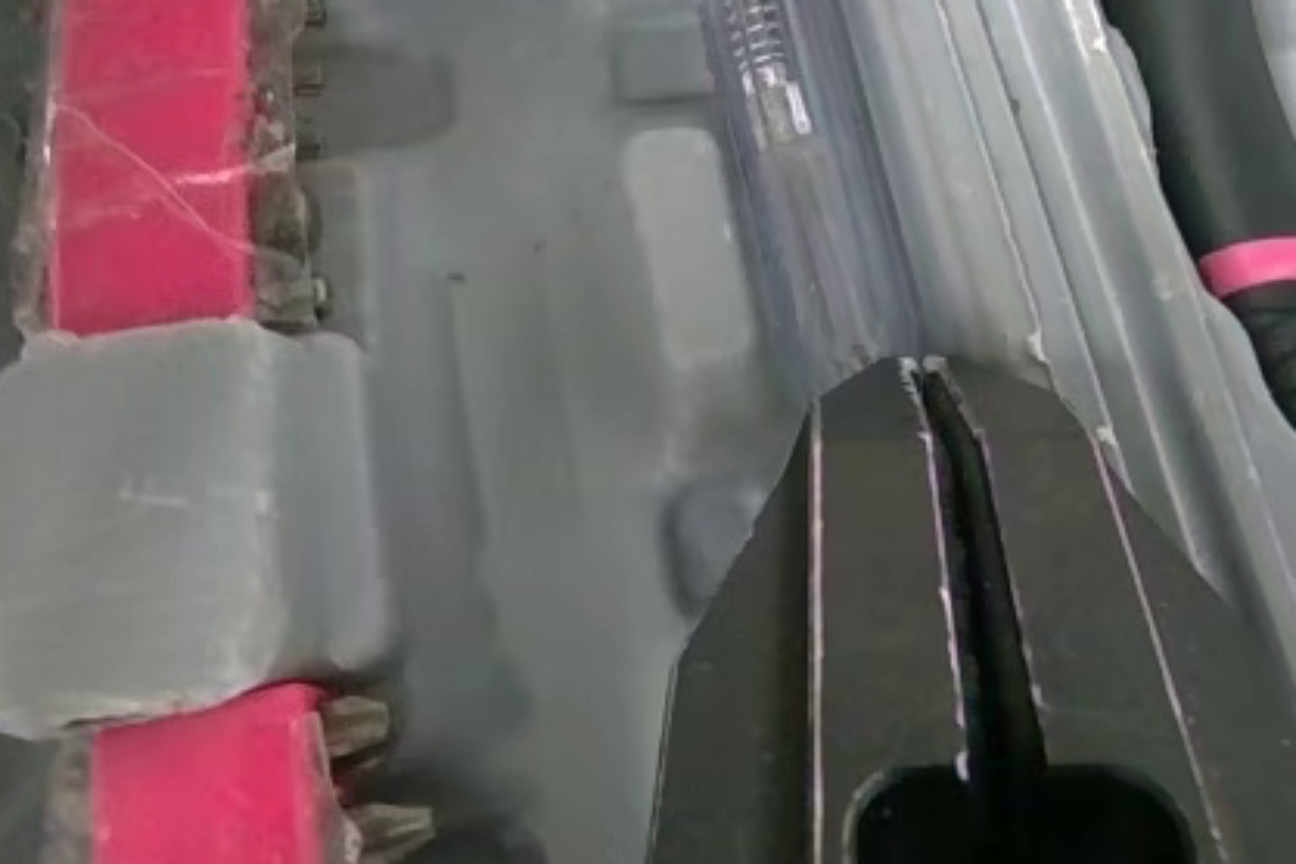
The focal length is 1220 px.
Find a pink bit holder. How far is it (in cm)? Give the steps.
Pixel: (160, 116)
Edge pixels: (51, 116), (259, 116)
Span in the image = 259 - 51 = 208 px
True span ≈ 1.8 cm
Depth = focal length * true span / span in the image = 1220 * 1.8 / 208 = 10.6 cm
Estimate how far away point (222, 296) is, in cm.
10.1
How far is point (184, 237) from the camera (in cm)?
10.2
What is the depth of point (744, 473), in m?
0.11
